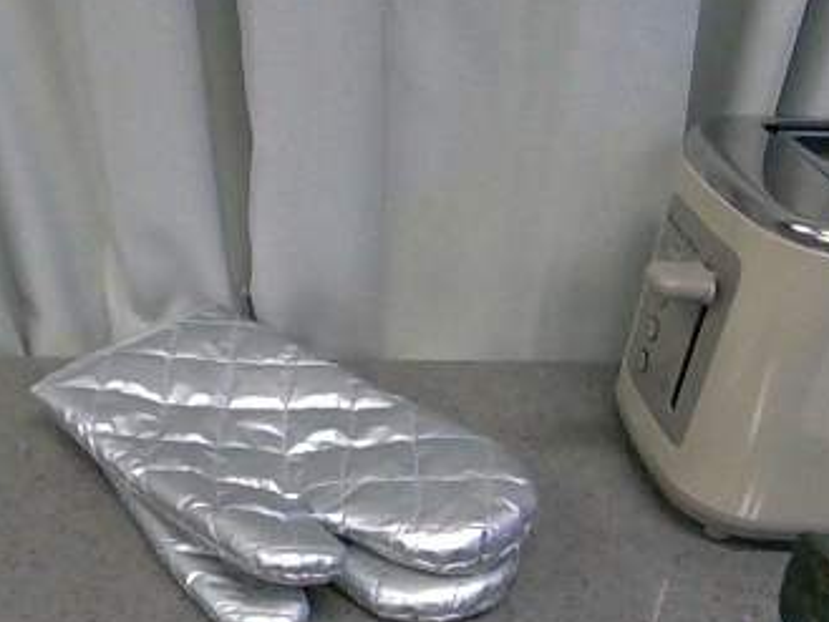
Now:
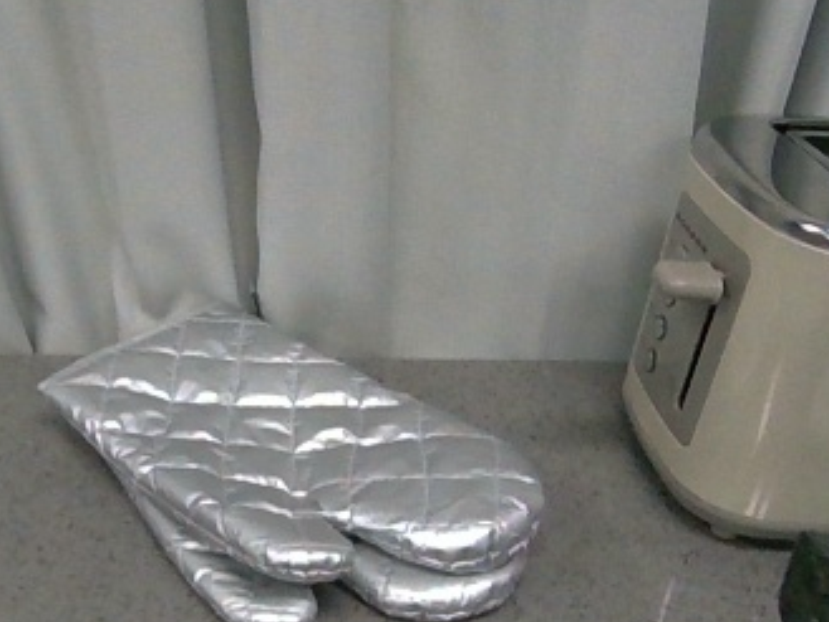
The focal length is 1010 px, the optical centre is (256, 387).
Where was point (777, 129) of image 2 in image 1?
[768, 130]
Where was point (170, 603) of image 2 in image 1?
[162, 605]
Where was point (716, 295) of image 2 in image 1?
[708, 296]
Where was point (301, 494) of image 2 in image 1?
[293, 496]
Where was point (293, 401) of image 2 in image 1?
[286, 403]
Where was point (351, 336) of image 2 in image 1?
[344, 337]
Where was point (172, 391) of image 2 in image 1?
[165, 394]
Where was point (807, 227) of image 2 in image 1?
[798, 228]
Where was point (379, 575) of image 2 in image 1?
[371, 577]
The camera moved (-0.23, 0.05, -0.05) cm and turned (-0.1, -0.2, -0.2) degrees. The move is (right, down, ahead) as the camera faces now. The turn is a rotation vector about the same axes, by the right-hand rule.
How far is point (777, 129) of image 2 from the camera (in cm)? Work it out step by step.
Match in image 1: (768, 130)
Lens distortion: small
Corrected for the turn = (768, 130) rotated by (0.1, 0.2, 0.2) degrees = (774, 129)
Disparity in x = 774 - 777 = -3 px, too small to triangulate
Estimated depth: about 54.7 cm
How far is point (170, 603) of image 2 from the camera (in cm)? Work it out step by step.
Match in image 1: (162, 605)
Lens distortion: small
Corrected for the turn = (162, 605) rotated by (0.1, 0.2, 0.2) degrees = (165, 603)
Disparity in x = 165 - 170 = -5 px, too small to triangulate
Estimated depth: about 48.5 cm
